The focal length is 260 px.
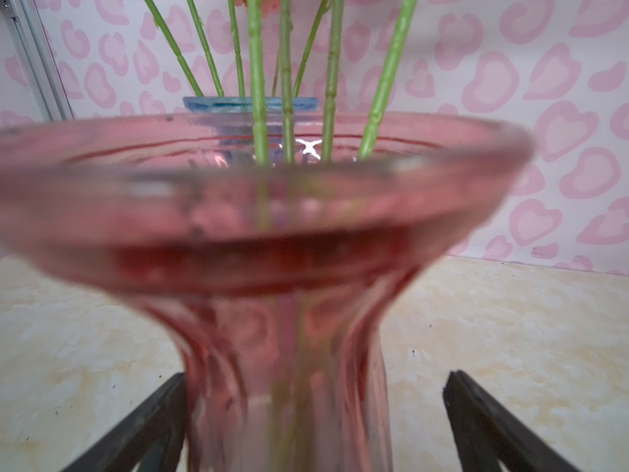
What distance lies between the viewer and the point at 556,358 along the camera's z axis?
26.3 centimetres

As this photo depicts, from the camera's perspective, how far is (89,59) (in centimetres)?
50.3

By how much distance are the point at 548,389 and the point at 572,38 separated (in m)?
0.398

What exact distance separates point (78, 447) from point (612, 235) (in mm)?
689

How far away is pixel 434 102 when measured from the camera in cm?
39.8

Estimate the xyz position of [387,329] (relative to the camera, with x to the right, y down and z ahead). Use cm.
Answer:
(8.4, 10.0, 29.9)

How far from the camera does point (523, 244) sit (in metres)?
0.441

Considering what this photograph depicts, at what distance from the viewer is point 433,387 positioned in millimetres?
237

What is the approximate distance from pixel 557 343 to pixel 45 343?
0.548 m

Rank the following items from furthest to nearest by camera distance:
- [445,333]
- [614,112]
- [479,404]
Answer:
[614,112], [445,333], [479,404]

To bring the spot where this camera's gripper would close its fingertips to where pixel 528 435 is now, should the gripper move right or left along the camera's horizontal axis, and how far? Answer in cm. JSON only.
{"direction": "right", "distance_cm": 5.3}

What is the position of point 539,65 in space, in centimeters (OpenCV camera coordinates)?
(30.4, -21.5, 35.3)

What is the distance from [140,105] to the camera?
51.5 cm

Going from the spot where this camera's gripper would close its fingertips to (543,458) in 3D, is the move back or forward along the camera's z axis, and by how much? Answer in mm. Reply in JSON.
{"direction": "back", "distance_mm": 36}

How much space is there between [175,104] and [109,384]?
44.6 centimetres

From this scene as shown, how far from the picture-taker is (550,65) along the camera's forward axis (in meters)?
0.350

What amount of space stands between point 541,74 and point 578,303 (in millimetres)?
289

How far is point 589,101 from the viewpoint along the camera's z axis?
35.4cm

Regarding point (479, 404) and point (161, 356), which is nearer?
point (479, 404)

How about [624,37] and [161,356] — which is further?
[624,37]

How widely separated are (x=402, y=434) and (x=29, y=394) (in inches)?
12.68

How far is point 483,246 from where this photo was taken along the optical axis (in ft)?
1.505

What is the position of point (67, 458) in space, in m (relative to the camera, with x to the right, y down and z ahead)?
(-0.180, 0.151, 0.192)

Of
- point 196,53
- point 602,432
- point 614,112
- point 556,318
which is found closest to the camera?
point 602,432

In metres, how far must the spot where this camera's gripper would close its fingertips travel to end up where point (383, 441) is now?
0.147

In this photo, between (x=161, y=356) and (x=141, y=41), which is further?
(x=141, y=41)

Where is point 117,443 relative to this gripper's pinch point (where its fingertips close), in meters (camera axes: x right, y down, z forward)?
(-0.048, -0.003, -0.030)
